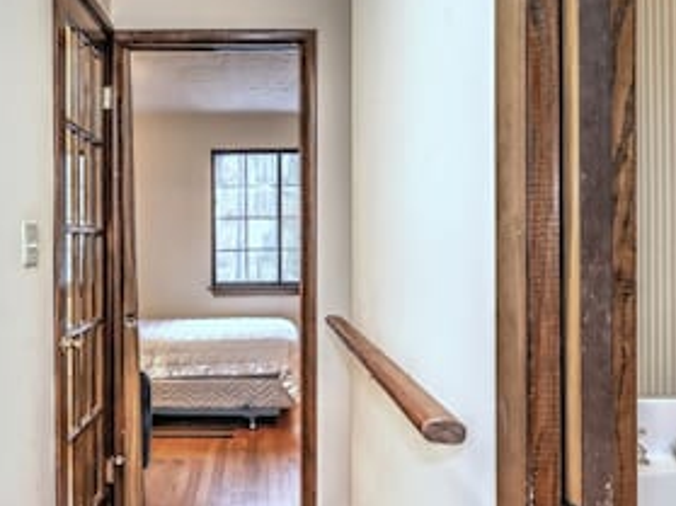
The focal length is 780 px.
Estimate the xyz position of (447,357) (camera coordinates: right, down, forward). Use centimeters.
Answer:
(17, 16, 121)

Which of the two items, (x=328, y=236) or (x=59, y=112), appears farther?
(x=328, y=236)

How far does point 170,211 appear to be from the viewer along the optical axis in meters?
7.35

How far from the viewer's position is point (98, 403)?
3074 mm

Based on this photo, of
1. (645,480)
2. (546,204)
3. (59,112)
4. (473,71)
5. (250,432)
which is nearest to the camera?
(546,204)

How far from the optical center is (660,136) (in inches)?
61.4

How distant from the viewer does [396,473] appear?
1710 mm

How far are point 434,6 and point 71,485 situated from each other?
203cm

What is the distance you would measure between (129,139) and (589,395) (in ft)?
9.77

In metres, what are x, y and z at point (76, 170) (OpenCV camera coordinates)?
(-0.94, -0.29, 2.81)

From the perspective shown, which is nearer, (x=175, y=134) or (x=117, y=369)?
(x=117, y=369)

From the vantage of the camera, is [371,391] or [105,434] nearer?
[371,391]

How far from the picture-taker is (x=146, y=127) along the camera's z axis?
24.0 feet

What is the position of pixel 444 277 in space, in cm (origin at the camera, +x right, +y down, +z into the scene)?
(17, 4, 124)

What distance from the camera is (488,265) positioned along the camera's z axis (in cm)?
99

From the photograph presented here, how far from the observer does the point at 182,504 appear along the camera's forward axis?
3635mm

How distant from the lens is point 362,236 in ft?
7.97

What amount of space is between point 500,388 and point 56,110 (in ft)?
6.61

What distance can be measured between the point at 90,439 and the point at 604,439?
8.42ft

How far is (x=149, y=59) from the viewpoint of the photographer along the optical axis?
524 cm

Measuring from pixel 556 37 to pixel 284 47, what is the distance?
2828 millimetres

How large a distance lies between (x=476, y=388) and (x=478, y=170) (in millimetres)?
287

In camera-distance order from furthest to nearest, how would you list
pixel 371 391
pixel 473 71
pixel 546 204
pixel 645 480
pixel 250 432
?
pixel 250 432, pixel 371 391, pixel 645 480, pixel 473 71, pixel 546 204
